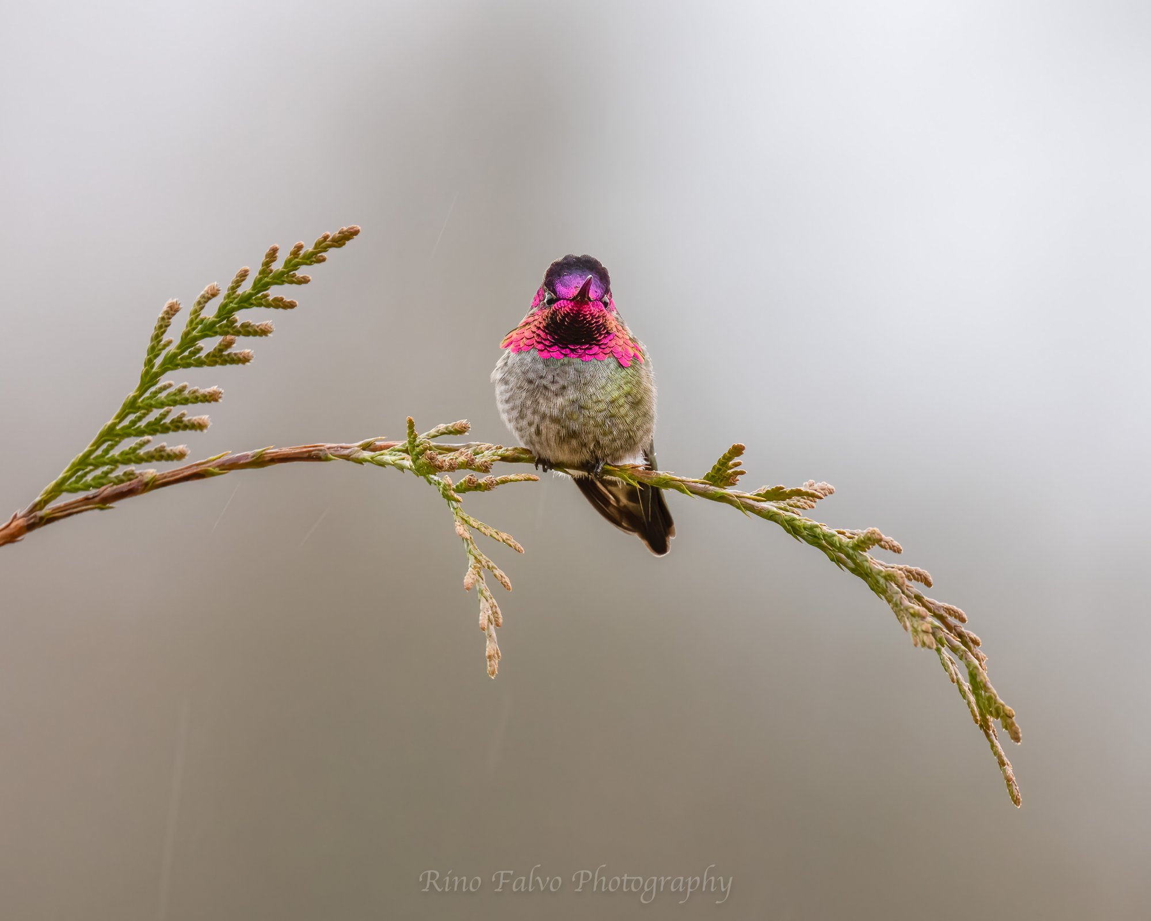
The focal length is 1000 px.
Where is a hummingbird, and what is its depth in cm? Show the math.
Position in the image: (583, 395)
Edges: (544, 273), (657, 554)
Span in the image = √((657 - 544)² + (554 - 273)²) = 303 px
True span ≈ 7.3 cm
Depth = focal length · true span / span in the image = 1000 · 7.3 / 303 = 24.1 cm
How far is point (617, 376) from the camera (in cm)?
24.2
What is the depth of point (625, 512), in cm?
26.8
